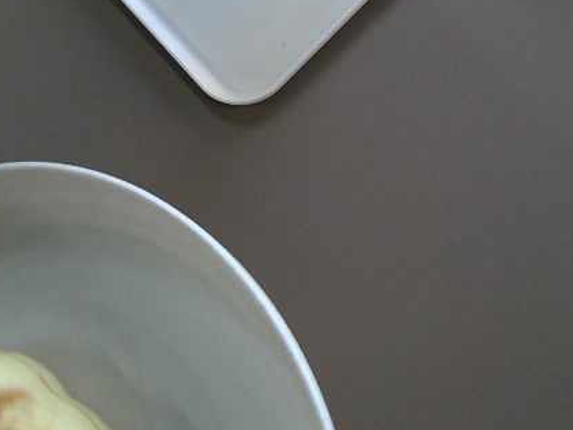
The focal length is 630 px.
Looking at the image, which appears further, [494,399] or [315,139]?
[315,139]

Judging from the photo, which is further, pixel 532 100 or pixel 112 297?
pixel 532 100

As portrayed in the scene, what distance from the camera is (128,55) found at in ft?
1.42

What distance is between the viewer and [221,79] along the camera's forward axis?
1.346ft

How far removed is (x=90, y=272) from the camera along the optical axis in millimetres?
200

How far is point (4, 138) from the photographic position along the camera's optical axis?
1.484 feet

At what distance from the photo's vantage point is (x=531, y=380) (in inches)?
13.63

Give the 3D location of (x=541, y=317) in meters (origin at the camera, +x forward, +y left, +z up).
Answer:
(0.348, -0.141, -0.057)

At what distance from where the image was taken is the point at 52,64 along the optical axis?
1.469ft

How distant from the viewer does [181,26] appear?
1.383 ft

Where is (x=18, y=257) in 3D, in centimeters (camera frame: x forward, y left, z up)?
(20.4, 8.7, -1.4)

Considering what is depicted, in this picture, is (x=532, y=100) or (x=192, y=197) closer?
(x=532, y=100)

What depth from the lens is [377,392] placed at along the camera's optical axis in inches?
14.47

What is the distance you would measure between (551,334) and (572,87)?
0.455 feet

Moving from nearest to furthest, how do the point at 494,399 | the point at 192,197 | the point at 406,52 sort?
the point at 494,399 → the point at 406,52 → the point at 192,197

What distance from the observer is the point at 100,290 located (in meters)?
0.20

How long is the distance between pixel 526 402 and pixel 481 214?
0.11m

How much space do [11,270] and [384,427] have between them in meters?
0.24

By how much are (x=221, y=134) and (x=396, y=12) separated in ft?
0.43

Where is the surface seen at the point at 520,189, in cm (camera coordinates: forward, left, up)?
(35.7, -13.3, 1.4)

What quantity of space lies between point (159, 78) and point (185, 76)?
0.062ft

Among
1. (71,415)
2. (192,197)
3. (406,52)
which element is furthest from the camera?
(192,197)

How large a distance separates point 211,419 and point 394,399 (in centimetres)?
19.9
